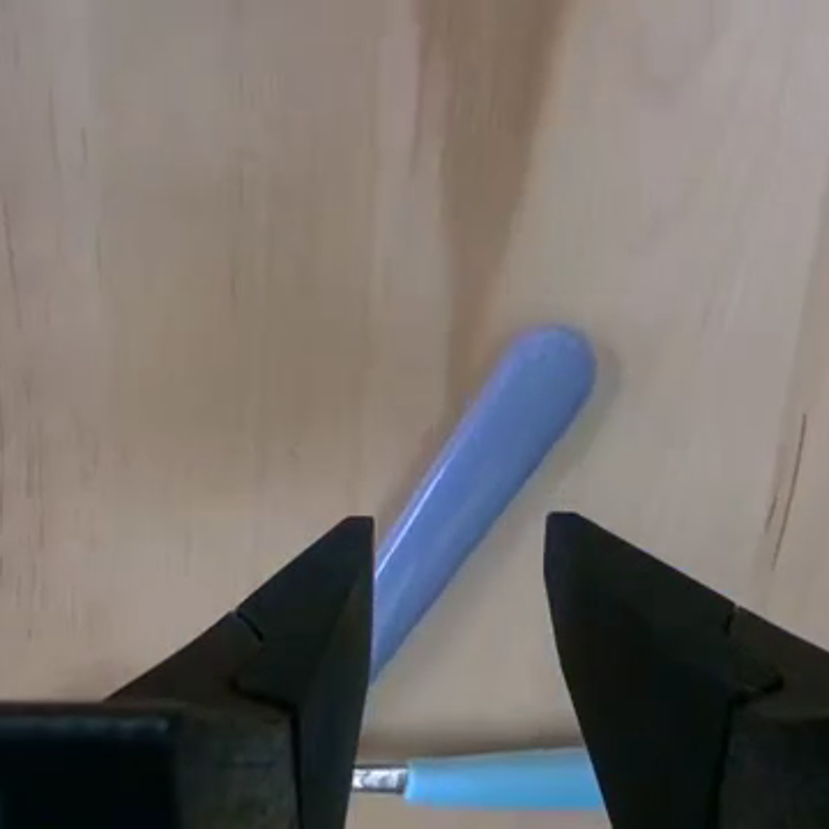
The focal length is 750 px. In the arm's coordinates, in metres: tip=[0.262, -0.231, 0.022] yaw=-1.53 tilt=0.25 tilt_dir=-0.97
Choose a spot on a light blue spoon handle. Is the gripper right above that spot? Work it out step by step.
Light blue spoon handle: at (482, 450)
Spot straight below the gripper: (418, 487)
Gap right in the image: about 0.012 m
Gap up in the image: about 0.007 m
Image right, in the arm's axes = (cos(yaw), sin(yaw)) = (cos(-1.53), sin(-1.53)) = (0.041, -0.999)
Image up, in the arm's axes = (-sin(yaw), cos(yaw)) = (0.999, 0.041)
Move = gap right * image right + gap up * image up = 0.012 * (0.041, -0.999) + 0.007 * (0.999, 0.041) = (0.007, -0.012) m
Goal = tip + move = (0.262, -0.231) + (0.007, -0.012) = (0.269, -0.243) m
Distance to move = sqrt(0.007^2 + (-0.012)^2) = 0.014 m
Lined up (within 0.02 m)? 0.014 < 0.02, so yes
